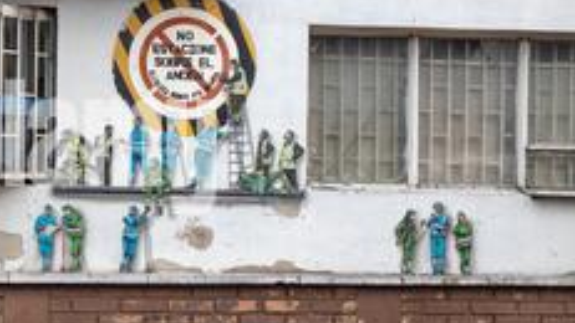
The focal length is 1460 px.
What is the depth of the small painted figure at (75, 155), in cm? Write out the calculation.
Edges: (80, 132), (73, 185)
True span ~ 32.5 cm
Apparent span = sqrt((80 - 73)**2 + (185 - 132)**2) = 53 px
Distance from the camera = focal length * true span / apparent span = 1460 * 32.5 / 53 = 895.3 cm
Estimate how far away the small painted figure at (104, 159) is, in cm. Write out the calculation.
Edges: (106, 124), (104, 187)
True span ~ 38.8 cm
Apparent span = sqrt((106 - 104)**2 + (187 - 124)**2) = 63 px
Distance from the camera = focal length * true span / apparent span = 1460 * 38.8 / 63 = 899.2 cm
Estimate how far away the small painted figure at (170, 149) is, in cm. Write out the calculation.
Edges: (171, 122), (171, 186)
True span ~ 39.5 cm
Apparent span = 186 - 122 = 64 px
Distance from the camera = focal length * true span / apparent span = 1460 * 39.5 / 64 = 901.1 cm
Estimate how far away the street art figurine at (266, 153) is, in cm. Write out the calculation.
Edges: (268, 129), (262, 176)
True span ~ 29.5 cm
Apparent span = sqrt((268 - 262)**2 + (176 - 129)**2) = 47 px
Distance from the camera = focal length * true span / apparent span = 1460 * 29.5 / 47 = 916.4 cm
